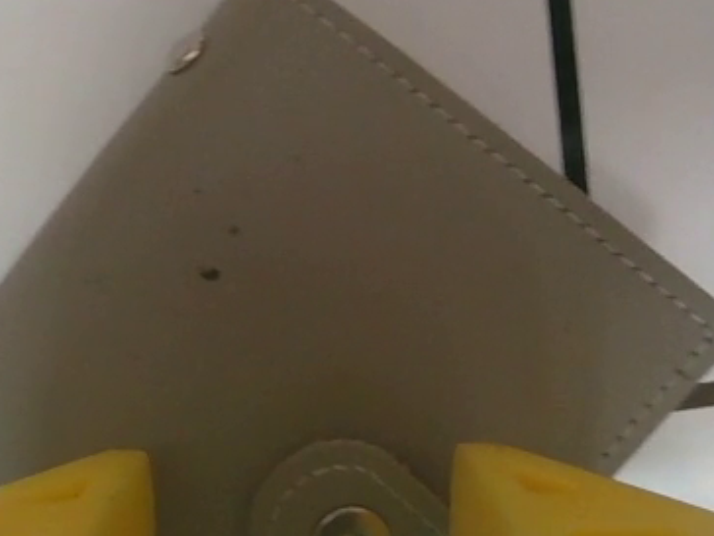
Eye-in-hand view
Estimate, in the real 3D scene, the distance from the point at (646, 311) to the point at (359, 377). Answer in cm. Digits only.
Answer:
3.8
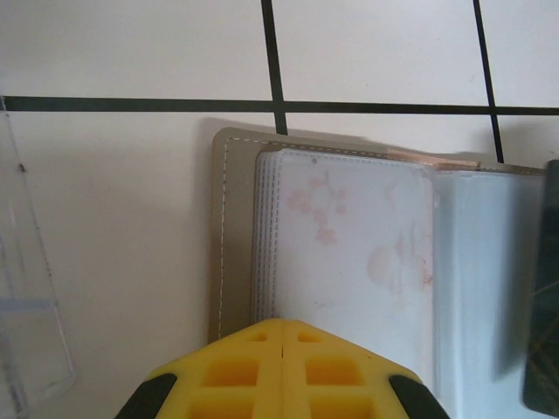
Estimate, in the real 3D scene, the distance from the point at (161, 271) to the point at (155, 91). Answer in cm. Digits only.
Answer:
5.2
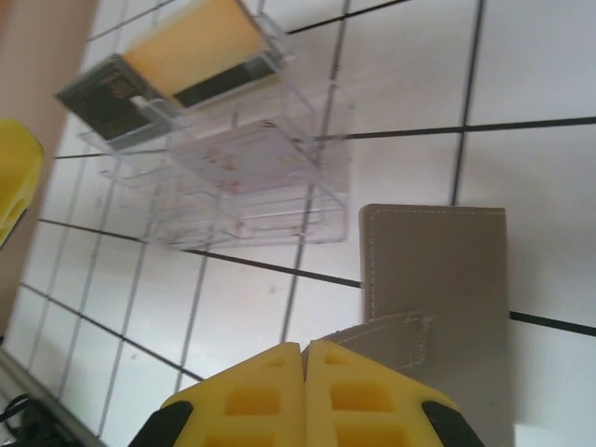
Estimate, in the real 3D scene, the distance from the point at (583, 345) to the point at (401, 200). Answer in cm. Digits only.
Answer:
11.3
